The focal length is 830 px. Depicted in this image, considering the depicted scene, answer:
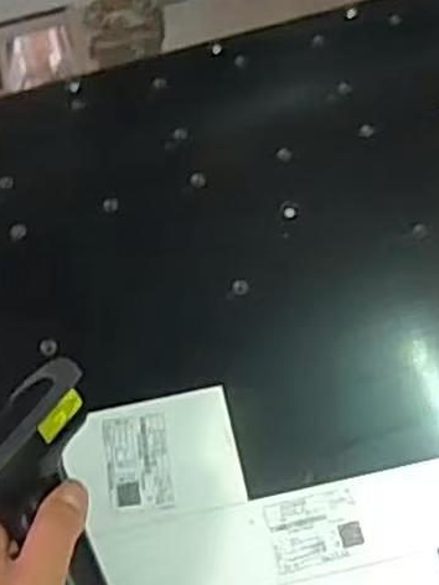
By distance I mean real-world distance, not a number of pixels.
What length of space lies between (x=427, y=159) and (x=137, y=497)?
33.8cm

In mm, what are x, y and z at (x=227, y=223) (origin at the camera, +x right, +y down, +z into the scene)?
(6, -53, 630)

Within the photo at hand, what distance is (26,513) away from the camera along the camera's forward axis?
0.45 m

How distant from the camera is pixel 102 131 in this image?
65.5cm

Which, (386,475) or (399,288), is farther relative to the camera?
(399,288)

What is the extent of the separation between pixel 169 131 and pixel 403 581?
1.201ft

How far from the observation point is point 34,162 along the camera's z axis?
64.5cm

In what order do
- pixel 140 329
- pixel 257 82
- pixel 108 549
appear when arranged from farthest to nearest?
pixel 257 82, pixel 140 329, pixel 108 549

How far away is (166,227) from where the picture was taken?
2.059 ft

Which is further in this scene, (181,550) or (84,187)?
(84,187)

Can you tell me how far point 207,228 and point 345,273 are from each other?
4.26 inches

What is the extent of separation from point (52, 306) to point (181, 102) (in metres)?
0.20

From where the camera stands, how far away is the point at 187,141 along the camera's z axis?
0.65m

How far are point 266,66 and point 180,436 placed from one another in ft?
1.07

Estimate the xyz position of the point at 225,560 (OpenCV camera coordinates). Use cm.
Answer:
(0.3, 15.8, 50.3)

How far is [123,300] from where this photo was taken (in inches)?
23.89

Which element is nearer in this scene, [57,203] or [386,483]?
[386,483]

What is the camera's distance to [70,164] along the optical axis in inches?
25.33

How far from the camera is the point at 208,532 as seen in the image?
51.1cm

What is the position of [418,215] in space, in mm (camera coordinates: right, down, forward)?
(150, -59, 627)

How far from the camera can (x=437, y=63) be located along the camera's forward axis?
0.69 metres

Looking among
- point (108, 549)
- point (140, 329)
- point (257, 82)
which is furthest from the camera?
point (257, 82)

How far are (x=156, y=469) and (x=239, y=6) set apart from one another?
757 millimetres
